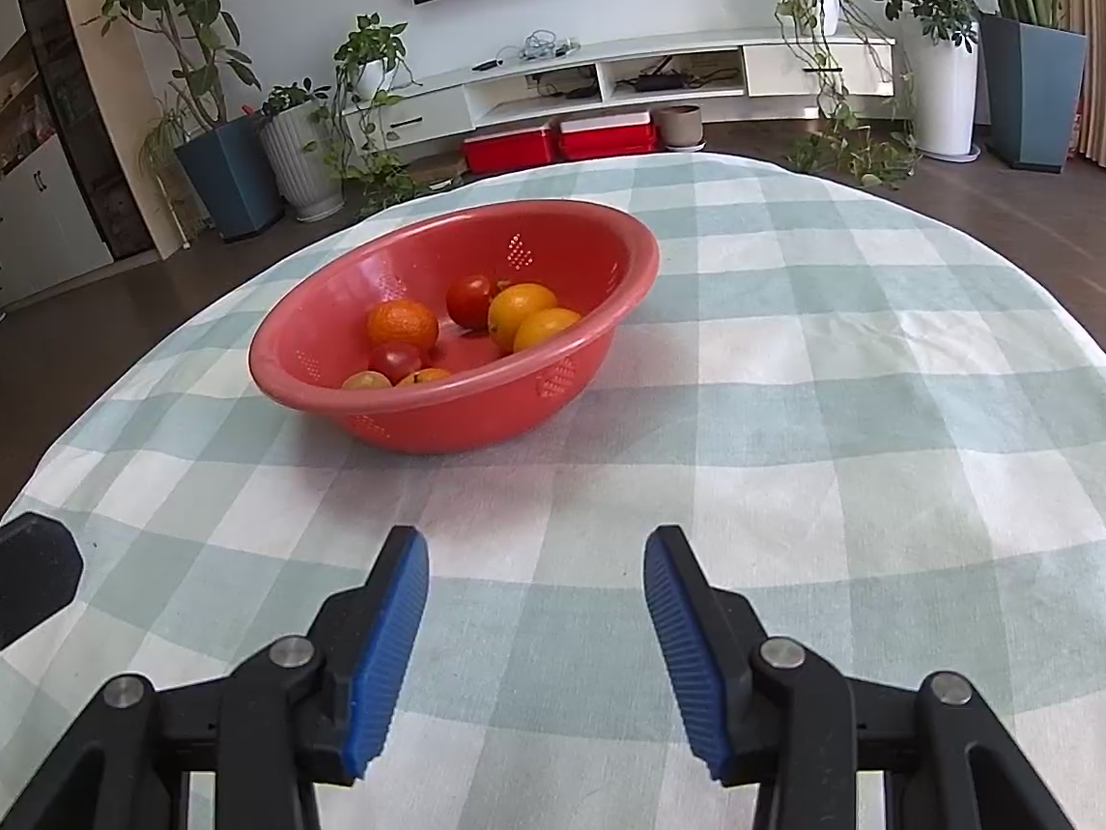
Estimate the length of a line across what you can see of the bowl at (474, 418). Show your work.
Real size ≈ 16.4 cm
Opposite edges: (267, 395), (659, 265)
Size in the image = √((659 − 267)² + (395 − 265)²) = 413 px
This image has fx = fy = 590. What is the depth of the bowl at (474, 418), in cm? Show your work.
Depth = focal length × real size / size in the image = 590 × 16.4 / 413 = 23.4 cm
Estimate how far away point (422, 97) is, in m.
1.95
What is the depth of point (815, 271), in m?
0.31
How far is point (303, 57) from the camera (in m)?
2.13
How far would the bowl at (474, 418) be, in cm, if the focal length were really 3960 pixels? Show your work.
Depth = focal length × real size / size in the image = 3960 × 16.4 / 413 = 157.2 cm
